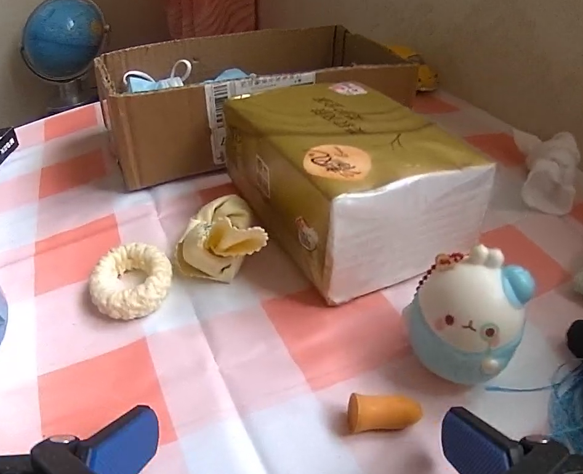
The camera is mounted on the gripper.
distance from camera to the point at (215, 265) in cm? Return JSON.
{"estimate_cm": 21.2}
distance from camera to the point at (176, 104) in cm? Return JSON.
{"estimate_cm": 26.9}
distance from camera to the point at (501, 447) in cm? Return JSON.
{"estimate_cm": 9.2}
